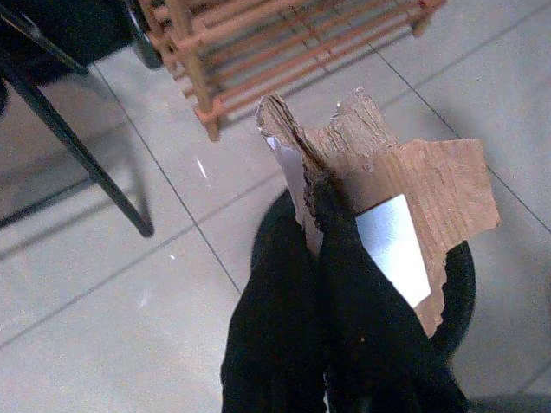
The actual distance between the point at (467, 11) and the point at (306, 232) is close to 100.7 cm.
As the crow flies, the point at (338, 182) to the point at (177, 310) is 57.2 cm.
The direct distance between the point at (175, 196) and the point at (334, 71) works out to 44.8 cm.
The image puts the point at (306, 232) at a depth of 9.1 cm.
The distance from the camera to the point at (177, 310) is 63.1 cm.
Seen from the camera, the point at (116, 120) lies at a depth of 74.5 cm.
